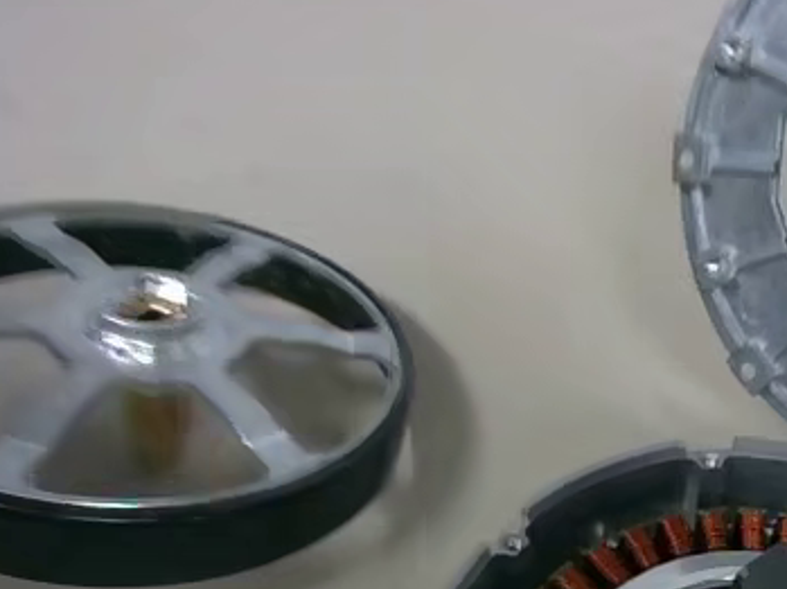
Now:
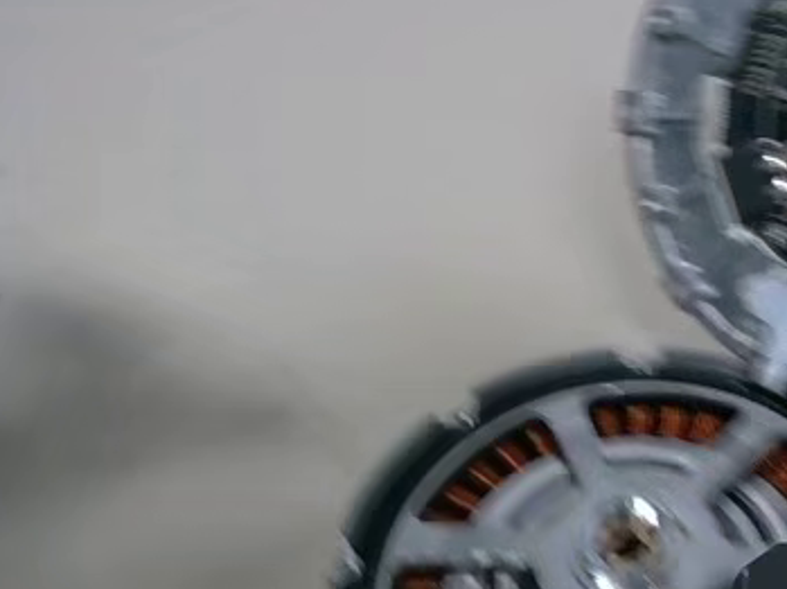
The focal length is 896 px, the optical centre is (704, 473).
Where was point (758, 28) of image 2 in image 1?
out of view
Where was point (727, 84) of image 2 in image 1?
out of view
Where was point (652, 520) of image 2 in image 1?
out of view
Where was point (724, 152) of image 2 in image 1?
out of view
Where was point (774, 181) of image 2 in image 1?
out of view
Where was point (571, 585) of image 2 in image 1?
out of view
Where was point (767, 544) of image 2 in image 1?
out of view
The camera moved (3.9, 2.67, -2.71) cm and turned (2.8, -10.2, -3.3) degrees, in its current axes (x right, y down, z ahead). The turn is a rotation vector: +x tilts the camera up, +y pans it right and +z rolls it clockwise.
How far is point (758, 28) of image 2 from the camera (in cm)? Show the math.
Match in image 1: out of view, so can't triangulate
Depth: about 15.7 cm
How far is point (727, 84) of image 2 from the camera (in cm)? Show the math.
Match in image 1: out of view, so can't triangulate
Depth: about 16.2 cm
